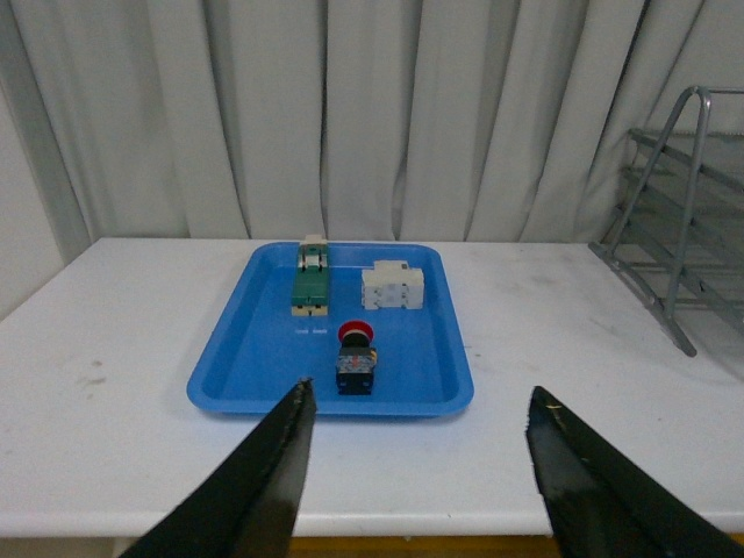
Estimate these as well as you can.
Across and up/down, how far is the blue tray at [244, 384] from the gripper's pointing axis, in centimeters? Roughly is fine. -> Left: 14 cm; down: 26 cm.
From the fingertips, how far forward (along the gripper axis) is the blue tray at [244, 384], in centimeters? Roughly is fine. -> Around 29 cm.
